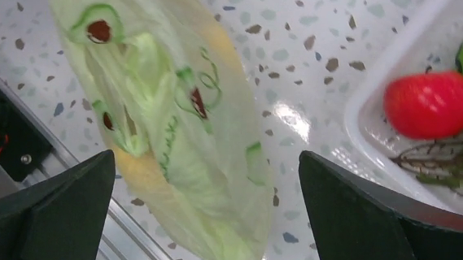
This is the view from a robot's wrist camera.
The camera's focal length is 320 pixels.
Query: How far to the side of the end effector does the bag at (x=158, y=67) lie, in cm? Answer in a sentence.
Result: Centering the tool tip on the bag at (x=158, y=67) calls for a sideways translation of 3.5 centimetres left.
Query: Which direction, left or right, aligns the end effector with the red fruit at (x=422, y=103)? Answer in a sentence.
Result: The red fruit at (x=422, y=103) lies to the gripper's right.
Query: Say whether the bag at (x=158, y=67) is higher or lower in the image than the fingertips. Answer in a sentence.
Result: In the image, the bag at (x=158, y=67) appears higher than the fingertips.
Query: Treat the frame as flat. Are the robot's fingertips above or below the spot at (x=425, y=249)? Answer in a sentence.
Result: In the frame, the robot's fingertips are above the spot at (x=425, y=249).
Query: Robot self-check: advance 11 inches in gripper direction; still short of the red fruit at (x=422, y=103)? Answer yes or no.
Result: No.
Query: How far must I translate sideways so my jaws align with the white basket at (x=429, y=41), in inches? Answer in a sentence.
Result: Taken left-right from the claw, the white basket at (x=429, y=41) is located 10.6 inches right.
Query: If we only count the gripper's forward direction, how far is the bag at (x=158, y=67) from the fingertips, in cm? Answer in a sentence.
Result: In the gripper's forward direction, the gap from the tips to the bag at (x=158, y=67) measures 9.3 centimetres.
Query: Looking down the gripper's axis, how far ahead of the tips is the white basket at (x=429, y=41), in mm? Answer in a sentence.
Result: The along-axis distance from the fingertips to the white basket at (x=429, y=41) works out to 240 millimetres.
